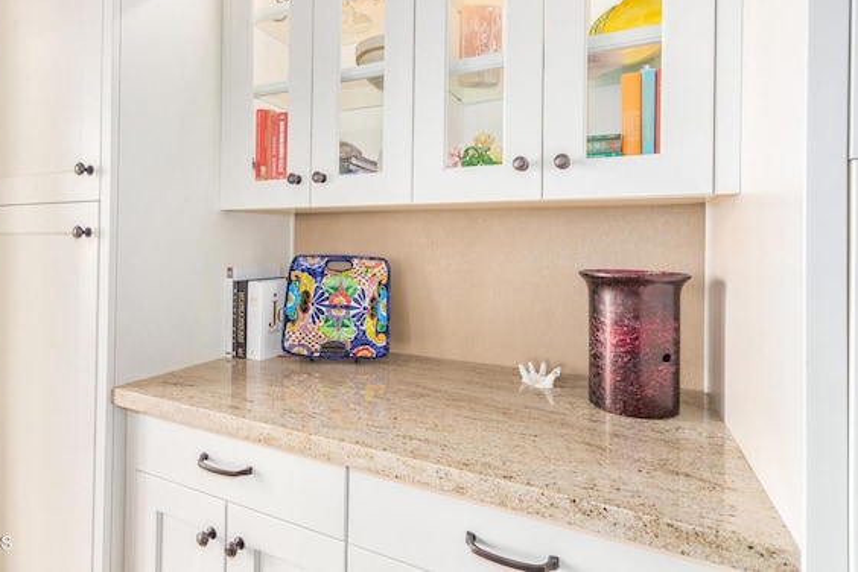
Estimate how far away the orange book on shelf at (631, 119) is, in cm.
100.7
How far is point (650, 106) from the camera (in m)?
0.990
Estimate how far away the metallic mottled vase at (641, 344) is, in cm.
100.1
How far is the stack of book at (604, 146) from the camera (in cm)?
102.7
